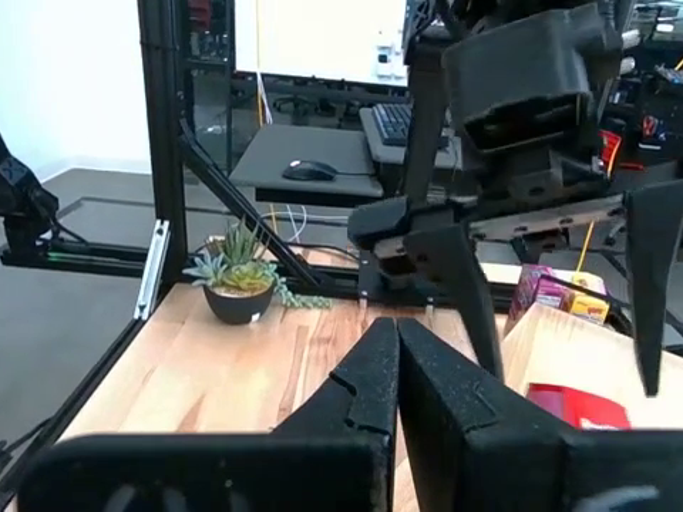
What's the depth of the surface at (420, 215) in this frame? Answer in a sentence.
It's roughly 22.3cm from the lens.
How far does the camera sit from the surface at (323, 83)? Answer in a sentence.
It's 329.4cm away.
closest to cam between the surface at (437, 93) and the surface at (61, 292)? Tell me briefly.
Looks like the surface at (437, 93).
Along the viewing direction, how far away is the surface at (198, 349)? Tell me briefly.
About 61.9cm.
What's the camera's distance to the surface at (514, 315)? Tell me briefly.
68.1cm.
